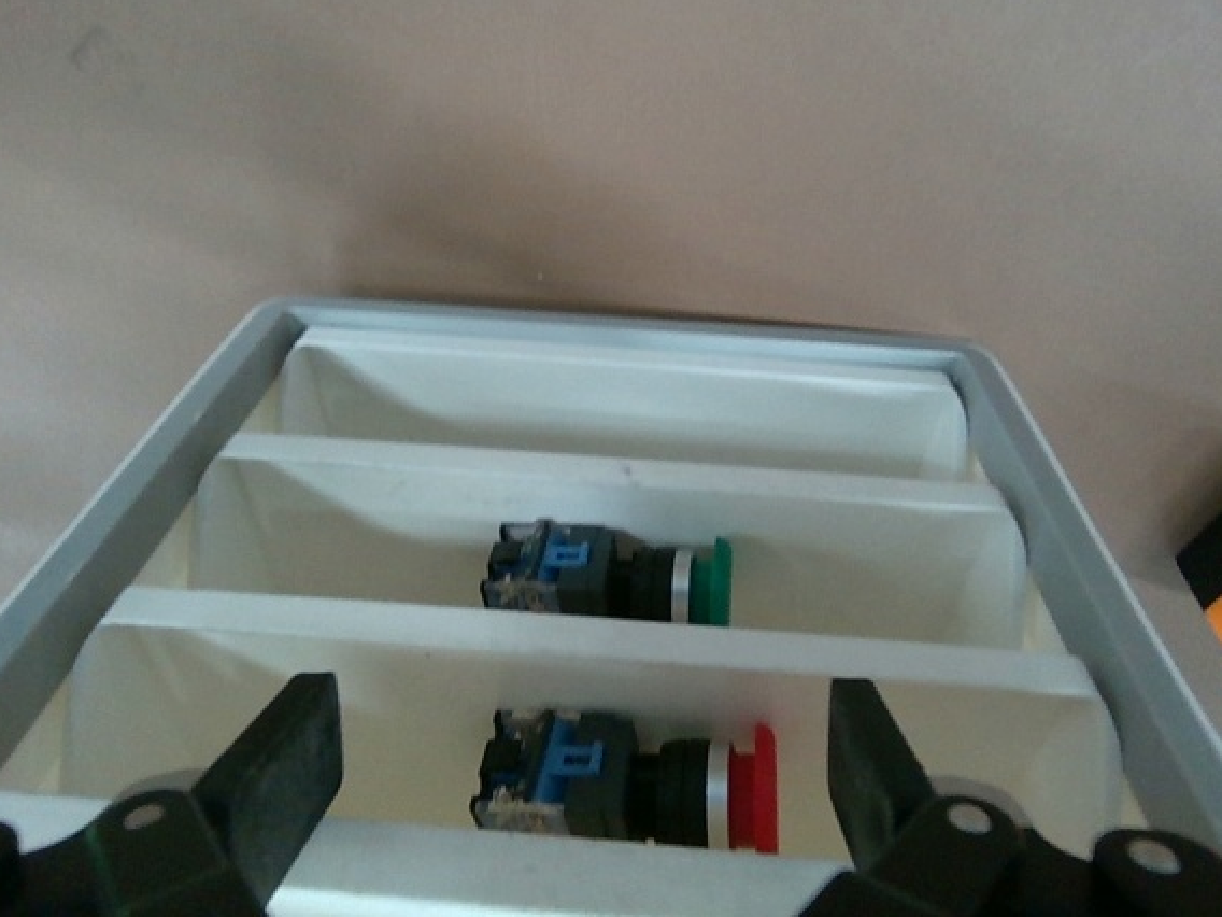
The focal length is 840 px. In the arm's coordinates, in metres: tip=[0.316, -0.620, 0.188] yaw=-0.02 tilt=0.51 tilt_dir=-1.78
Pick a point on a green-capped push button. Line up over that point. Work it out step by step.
Green-capped push button: pixel (612, 580)
Going straight down, the gripper lands at: (656, 293)
Offset right in the picture ≈ -0.007 m
Offset up in the picture ≈ -0.048 m
Picture right, in the arm's axes = (cos(yaw), sin(yaw)) = (cos(-0.02), sin(-0.02)) = (1.000, -0.020)
Picture up, in the arm's axes = (-sin(yaw), cos(yaw)) = (0.020, 1.000)
Move = offset right × picture right + offset up × picture up = -0.007 × (1.000, -0.020) + (-0.048) × (0.020, 1.000) = (-0.008, -0.048) m
New position = tip + move = (0.316, -0.620) + (-0.008, -0.048) = (0.308, -0.668) m
Distance to move = √((-0.008)² + (-0.048)²) = 0.049 m
Lined up before moving (within 0.02 m)? 0.049 ≥ 0.02, so no
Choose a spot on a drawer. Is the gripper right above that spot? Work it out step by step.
Drawer: pixel (612, 401)
Going straight down, the gripper lands at: (656, 293)
Offset right in the picture ≈ -0.016 m
Offset up in the picture ≈ -0.035 m
Picture right, in the arm's axes = (cos(yaw), sin(yaw)) = (cos(-0.02), sin(-0.02)) = (1.000, -0.020)
Picture up, in the arm's axes = (-sin(yaw), cos(yaw)) = (0.020, 1.000)
Move = offset right × picture right + offset up × picture up = -0.016 × (1.000, -0.020) + (-0.035) × (0.020, 1.000) = (-0.017, -0.035) m
New position = tip + move = (0.316, -0.620) + (-0.017, -0.035) = (0.299, -0.655) m
Distance to move = √((-0.017)² + (-0.035)²) = 0.039 m
Lined up (within 0.02 m)? 0.039 ≥ 0.02, so no
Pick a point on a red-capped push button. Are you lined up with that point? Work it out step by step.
Red-capped push button: pixel (631, 776)
Going straight down, the gripper lands at: (656, 293)
Offset right in the picture ≈ 0.005 m, after correcting for the viewing angle (in raw pixels, the point is left of the landing spot)
Offset up in the picture ≈ -0.057 m
Picture right, in the arm's axes = (cos(yaw), sin(yaw)) = (cos(-0.02), sin(-0.02)) = (1.000, -0.020)
Picture up, in the arm's axes = (-sin(yaw), cos(yaw)) = (0.020, 1.000)
Move = offset right × picture right + offset up × picture up = 0.005 × (1.000, -0.020) + (-0.057) × (0.020, 1.000) = (0.004, -0.057) m
New position = tip + move = (0.316, -0.620) + (0.004, -0.057) = (0.320, -0.677) m
Distance to move = √(0.004² + (-0.057)²) = 0.057 m
Lined up (within 0.02 m)? 0.057 ≥ 0.02, so no
